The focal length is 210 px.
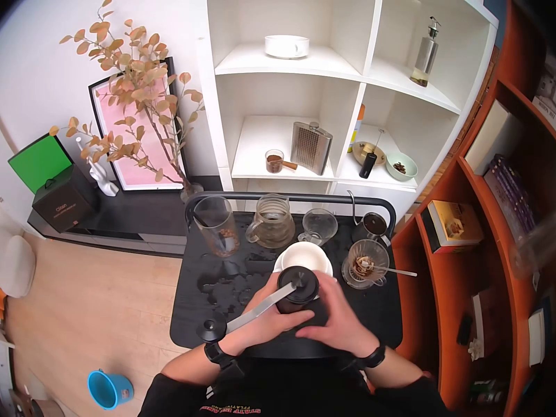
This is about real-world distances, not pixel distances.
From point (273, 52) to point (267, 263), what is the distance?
21.31 inches

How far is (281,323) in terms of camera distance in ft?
0.88

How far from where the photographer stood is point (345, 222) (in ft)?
1.98

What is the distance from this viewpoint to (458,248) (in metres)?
0.62

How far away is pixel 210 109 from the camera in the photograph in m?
0.48

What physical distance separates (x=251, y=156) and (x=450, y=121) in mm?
717

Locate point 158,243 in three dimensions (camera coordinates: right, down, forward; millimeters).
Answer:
(-725, 206, 1134)

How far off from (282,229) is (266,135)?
46.6 cm

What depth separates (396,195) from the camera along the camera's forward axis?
0.73 meters

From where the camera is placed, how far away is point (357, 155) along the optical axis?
712 mm

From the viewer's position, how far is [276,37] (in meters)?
0.41

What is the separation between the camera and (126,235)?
1075mm

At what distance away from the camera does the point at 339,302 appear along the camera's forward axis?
283 millimetres

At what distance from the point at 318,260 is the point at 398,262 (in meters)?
0.71

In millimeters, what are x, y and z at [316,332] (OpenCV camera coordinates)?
(57, 176, 265)

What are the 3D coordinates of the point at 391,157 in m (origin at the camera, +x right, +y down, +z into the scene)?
(0.426, -0.195, 0.703)

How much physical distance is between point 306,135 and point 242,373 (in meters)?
0.61

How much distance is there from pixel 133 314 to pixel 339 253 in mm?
1351
